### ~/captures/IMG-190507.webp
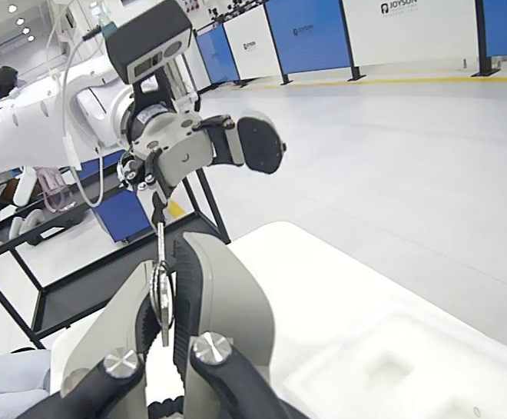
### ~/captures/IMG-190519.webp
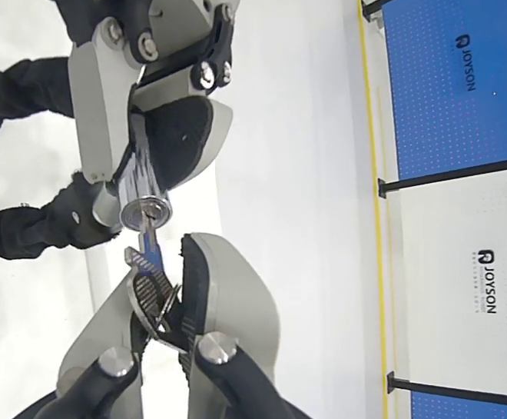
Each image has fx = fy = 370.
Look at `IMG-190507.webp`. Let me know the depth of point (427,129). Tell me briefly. Somewhere near 2.68 meters.
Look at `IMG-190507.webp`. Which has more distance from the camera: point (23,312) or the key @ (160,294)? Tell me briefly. Point (23,312), it's more distant.
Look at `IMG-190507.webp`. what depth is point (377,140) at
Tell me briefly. I'd estimate 2.78 meters.
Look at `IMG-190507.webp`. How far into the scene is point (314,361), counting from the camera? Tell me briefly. I'd say 0.47 meters.
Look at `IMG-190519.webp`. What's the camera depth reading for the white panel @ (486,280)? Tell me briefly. Roughly 2.87 meters from the viewpoint.
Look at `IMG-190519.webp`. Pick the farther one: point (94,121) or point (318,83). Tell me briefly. Point (318,83), I'd say.
